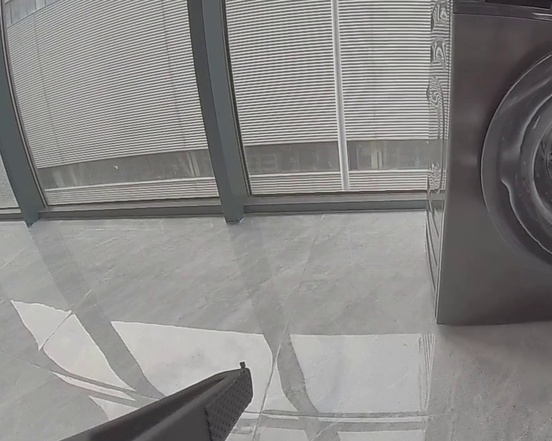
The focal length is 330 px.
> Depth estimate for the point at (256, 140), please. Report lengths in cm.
The point at (256, 140) sits about 145.8 cm away.
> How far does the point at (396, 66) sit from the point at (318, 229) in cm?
Best guess: 71.8 cm.
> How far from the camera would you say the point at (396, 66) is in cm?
It's 112.7 cm away.
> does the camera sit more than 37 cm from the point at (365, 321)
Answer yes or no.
yes
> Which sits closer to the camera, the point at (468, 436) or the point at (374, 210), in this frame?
The point at (468, 436) is closest.
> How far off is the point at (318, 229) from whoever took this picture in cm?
Estimated at 131.2 cm.
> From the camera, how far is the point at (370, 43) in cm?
Maybe 111.8 cm.
